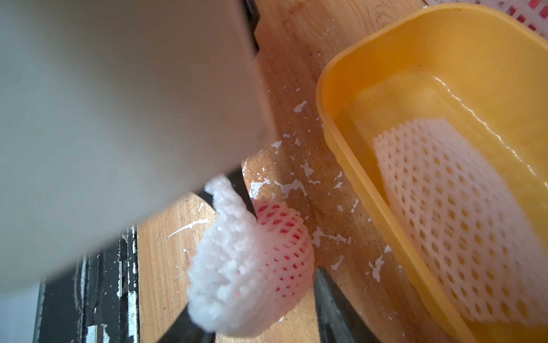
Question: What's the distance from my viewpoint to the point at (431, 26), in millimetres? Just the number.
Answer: 176

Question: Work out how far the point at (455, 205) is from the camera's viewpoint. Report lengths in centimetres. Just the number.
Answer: 13.1

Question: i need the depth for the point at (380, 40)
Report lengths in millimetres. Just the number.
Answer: 171

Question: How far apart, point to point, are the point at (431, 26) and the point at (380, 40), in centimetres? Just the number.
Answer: 5.2

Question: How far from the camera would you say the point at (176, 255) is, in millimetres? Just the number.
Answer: 207

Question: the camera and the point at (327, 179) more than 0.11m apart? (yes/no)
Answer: Yes.

